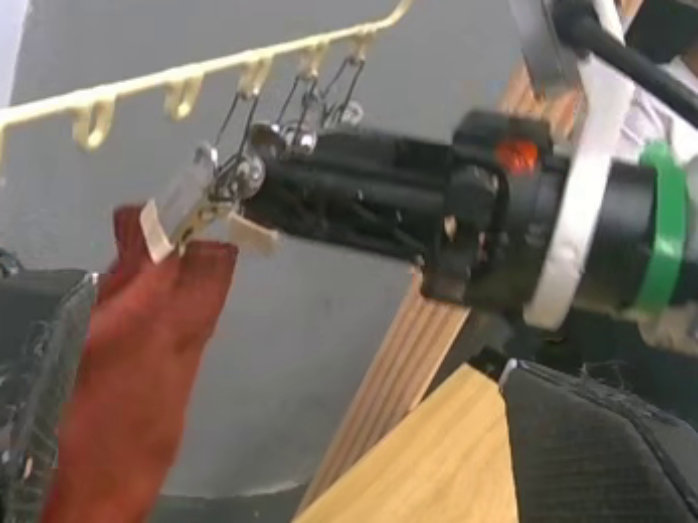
Q: From the camera, how far is the point at 423,161?
A: 23.8 centimeters
Q: Compute the depth of the point at 538,511 in camera coordinates.
A: 9.4 centimeters
Q: I'd like the distance from the camera to the point at 582,188.
A: 23.9 centimeters
Q: Taking depth into account, what's the distance between the point at 451,190 and the point at 582,188?
A: 3.8 centimeters
Q: The point at 383,171 — depth?
A: 23.5 centimeters
Q: If I'm looking through this camera, how far away is the point at 451,190?
A: 23.2 centimeters
